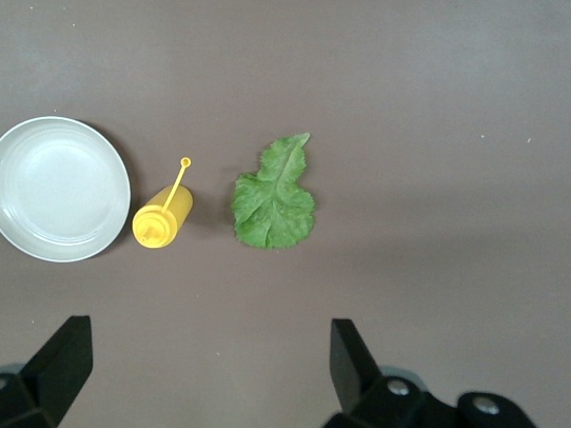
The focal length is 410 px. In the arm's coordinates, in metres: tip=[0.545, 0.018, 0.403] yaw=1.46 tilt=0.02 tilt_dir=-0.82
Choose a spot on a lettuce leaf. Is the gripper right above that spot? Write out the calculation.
Lettuce leaf: pixel (273, 210)
Spot straight below the gripper: (234, 185)
Error right in the image: about 0.052 m
Error up in the image: about -0.033 m
Image right, in the arm's axes = (cos(yaw), sin(yaw)) = (cos(1.46), sin(1.46)) = (0.111, 0.994)
Image up, in the arm's axes = (-sin(yaw), cos(yaw)) = (-0.994, 0.111)
Move = error right * image right + error up * image up = 0.052 * (0.111, 0.994) + (-0.033) * (-0.994, 0.111) = (0.039, 0.048) m
New position = tip + move = (0.545, 0.018) + (0.039, 0.048) = (0.584, 0.066) m
Length of the move = sqrt(0.039^2 + 0.048^2) = 0.062 m
Lined up (within 0.02 m)? 0.062 >= 0.02, so no
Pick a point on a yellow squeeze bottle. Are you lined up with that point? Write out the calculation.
Yellow squeeze bottle: pixel (158, 220)
Spot straight below the gripper: (234, 185)
Error right in the image: about -0.075 m
Error up in the image: about -0.014 m
Image right, in the arm's axes = (cos(yaw), sin(yaw)) = (cos(1.46), sin(1.46)) = (0.111, 0.994)
Image up, in the arm's axes = (-sin(yaw), cos(yaw)) = (-0.994, 0.111)
Move = error right * image right + error up * image up = -0.075 * (0.111, 0.994) + (-0.014) * (-0.994, 0.111) = (0.006, -0.076) m
New position = tip + move = (0.545, 0.018) + (0.006, -0.076) = (0.551, -0.058) m
Length of the move = sqrt(0.006^2 + (-0.076)^2) = 0.076 m
Lined up (within 0.02 m)? 0.076 >= 0.02, so no
